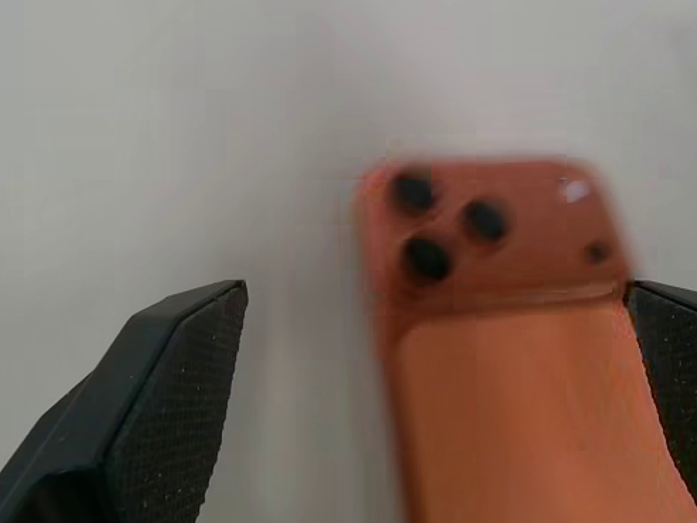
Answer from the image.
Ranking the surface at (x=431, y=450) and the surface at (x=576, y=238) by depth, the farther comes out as the surface at (x=576, y=238).
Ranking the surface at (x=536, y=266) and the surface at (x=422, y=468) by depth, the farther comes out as the surface at (x=536, y=266).
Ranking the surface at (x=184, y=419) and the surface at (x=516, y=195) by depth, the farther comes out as the surface at (x=516, y=195).
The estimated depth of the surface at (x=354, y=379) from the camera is 0.14m.
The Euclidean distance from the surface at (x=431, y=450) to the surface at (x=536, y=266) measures 0.06m.
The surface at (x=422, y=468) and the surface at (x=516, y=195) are 0.08m apart.
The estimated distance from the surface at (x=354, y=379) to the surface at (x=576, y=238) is 0.07m.
